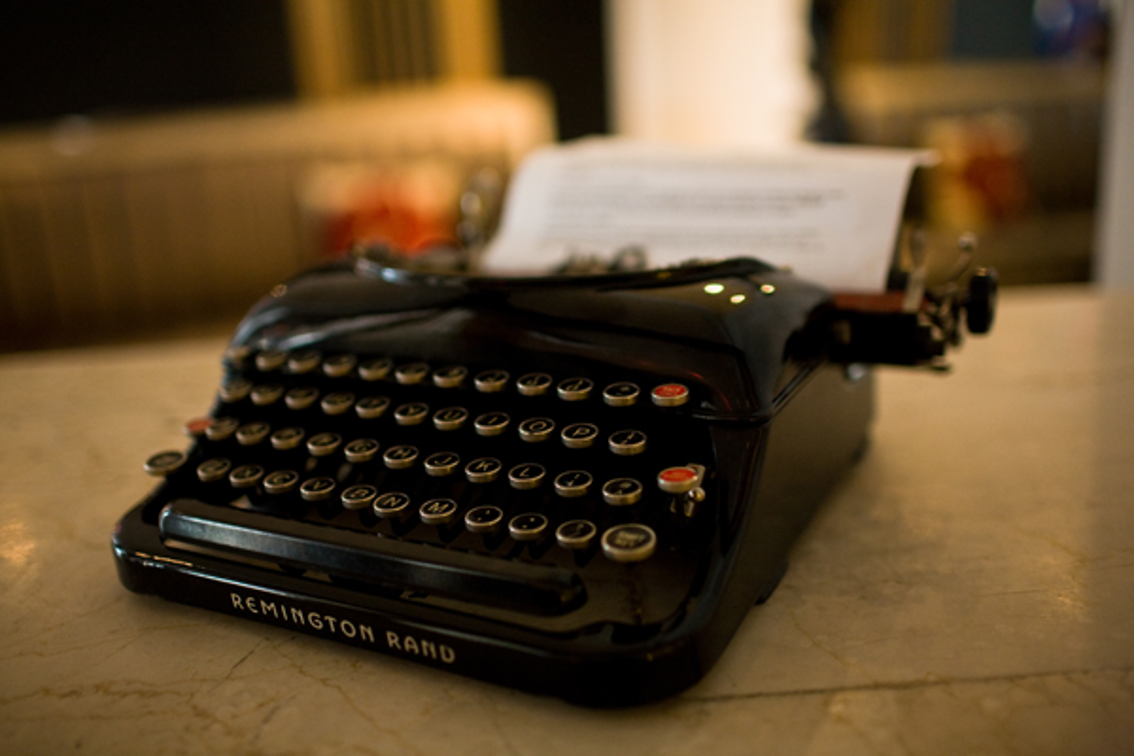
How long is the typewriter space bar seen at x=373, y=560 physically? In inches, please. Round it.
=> I make the typewriter space bar seen at x=373, y=560 about 6 inches.
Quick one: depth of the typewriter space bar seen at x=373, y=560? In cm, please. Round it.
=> About 47 centimetres from the camera.
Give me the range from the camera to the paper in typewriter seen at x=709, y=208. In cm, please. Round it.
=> Somewhere near 65 centimetres.
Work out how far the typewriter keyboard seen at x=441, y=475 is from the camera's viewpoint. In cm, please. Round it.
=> 50 centimetres or so.
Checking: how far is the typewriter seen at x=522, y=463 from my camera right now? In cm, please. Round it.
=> I'd say 51 centimetres.
